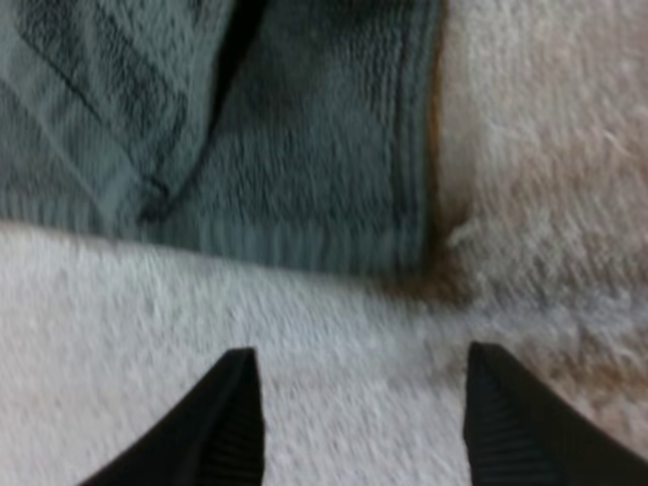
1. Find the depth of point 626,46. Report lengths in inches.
I'd estimate 5 in.
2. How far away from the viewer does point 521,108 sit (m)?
It's about 0.14 m away.
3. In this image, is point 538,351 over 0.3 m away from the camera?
no
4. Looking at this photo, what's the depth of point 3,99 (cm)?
It's 23 cm away.
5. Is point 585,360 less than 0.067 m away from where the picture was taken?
no
